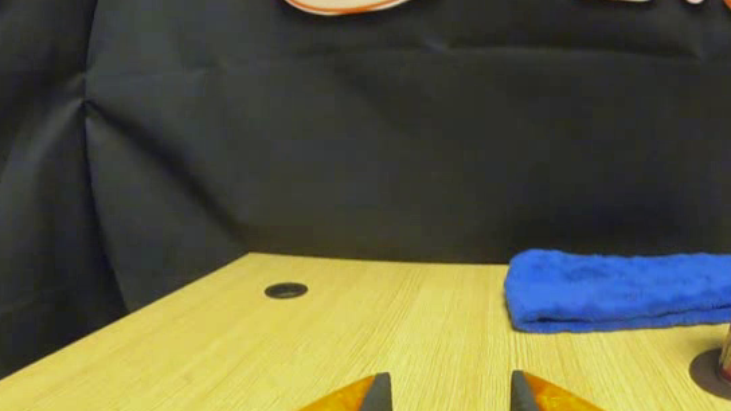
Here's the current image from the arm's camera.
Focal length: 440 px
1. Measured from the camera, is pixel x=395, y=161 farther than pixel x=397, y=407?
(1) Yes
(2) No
(1)
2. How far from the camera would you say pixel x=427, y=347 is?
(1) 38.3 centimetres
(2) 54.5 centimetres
(1)
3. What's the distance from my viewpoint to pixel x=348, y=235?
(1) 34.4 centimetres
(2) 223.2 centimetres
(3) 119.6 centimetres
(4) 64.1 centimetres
(4)
